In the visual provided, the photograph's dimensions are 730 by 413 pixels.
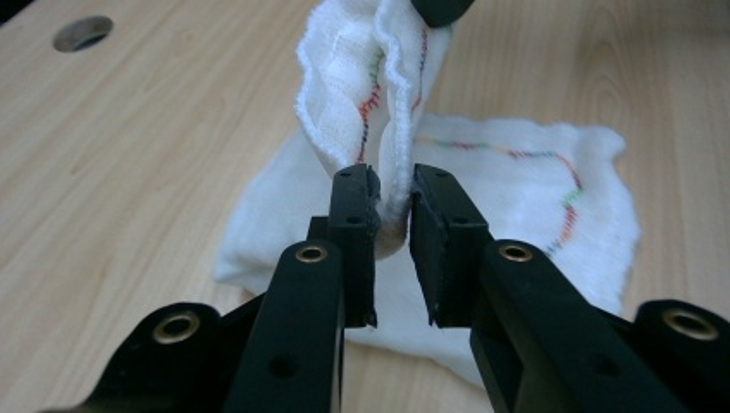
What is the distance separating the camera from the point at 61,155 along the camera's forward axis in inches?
9.42

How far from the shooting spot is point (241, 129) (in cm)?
23.7

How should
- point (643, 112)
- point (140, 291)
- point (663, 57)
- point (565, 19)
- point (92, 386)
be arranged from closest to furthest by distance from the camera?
1. point (92, 386)
2. point (140, 291)
3. point (643, 112)
4. point (663, 57)
5. point (565, 19)

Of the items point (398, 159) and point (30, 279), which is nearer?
point (398, 159)

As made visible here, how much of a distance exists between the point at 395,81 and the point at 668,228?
16.5 centimetres

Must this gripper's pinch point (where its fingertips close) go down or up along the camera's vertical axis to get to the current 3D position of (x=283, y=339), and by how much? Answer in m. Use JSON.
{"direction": "down", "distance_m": 0.024}

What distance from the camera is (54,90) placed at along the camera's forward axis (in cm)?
27.5

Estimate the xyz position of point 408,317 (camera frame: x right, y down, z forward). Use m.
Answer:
(0.019, 0.049, 0.167)

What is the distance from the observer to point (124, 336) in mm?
174

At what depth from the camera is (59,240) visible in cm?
20.5

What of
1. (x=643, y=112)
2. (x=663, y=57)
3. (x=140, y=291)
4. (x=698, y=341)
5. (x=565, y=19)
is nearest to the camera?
(x=698, y=341)

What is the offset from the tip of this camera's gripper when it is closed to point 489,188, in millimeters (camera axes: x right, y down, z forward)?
(62, -5, 92)

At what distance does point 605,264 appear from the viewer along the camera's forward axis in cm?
17.2

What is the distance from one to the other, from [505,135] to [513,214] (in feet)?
0.18

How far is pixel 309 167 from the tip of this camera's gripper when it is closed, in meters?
0.11

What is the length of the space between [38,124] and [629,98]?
1.272ft

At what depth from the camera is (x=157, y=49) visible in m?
0.29

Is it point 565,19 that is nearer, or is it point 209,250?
point 209,250

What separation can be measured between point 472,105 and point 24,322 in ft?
0.88

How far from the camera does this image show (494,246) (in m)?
0.07

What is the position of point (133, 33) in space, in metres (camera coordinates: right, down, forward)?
(-0.191, -0.143, 0.305)

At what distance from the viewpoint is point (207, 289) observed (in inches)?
7.18

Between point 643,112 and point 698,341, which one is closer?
point 698,341

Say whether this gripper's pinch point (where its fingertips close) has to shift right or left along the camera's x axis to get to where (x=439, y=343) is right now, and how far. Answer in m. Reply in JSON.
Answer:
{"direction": "right", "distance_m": 0.027}

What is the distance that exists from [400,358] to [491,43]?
8.66 inches

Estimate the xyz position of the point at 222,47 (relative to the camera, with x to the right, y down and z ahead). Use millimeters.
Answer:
(-109, -122, 285)

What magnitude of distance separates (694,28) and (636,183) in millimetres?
148
